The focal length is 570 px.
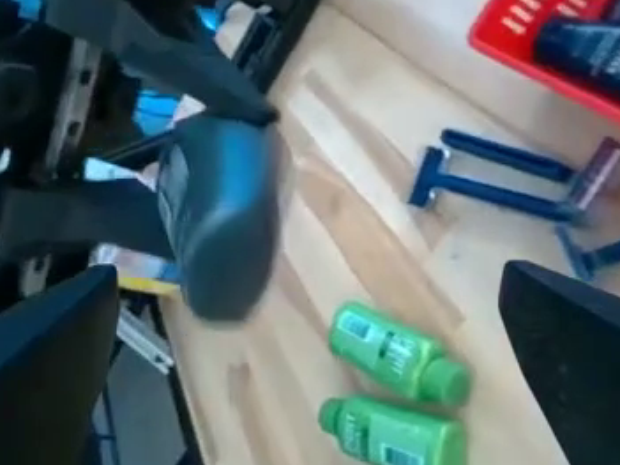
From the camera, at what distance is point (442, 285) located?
359mm

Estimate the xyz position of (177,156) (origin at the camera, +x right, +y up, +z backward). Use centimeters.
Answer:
(-3.5, 2.0, -14.8)

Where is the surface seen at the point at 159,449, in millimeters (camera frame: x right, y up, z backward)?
(-566, -811, -2162)

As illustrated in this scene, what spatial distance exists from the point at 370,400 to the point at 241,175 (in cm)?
25.6

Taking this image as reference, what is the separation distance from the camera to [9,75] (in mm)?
183

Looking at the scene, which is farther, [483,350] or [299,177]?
[299,177]

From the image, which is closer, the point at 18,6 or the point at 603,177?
the point at 18,6

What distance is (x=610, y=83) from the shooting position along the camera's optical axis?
0.921 ft

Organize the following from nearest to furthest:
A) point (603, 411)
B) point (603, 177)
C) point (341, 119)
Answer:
1. point (603, 411)
2. point (603, 177)
3. point (341, 119)

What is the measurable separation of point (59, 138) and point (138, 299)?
1.619 ft

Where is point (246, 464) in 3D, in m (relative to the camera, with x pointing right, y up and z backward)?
(-0.052, -0.183, -0.464)

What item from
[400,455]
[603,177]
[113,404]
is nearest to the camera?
[603,177]

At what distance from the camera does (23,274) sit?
22.0 centimetres

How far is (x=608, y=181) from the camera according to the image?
0.292 metres

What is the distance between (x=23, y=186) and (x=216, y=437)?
1.201ft

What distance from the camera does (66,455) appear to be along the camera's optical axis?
0.084 meters

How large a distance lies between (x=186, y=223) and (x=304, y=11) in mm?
456

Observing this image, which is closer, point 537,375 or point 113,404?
point 537,375

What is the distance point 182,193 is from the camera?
136mm

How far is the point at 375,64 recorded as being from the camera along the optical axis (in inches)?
17.85

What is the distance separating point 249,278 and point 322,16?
453mm

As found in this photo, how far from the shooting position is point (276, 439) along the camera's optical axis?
44.5cm

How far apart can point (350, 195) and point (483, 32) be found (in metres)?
0.169
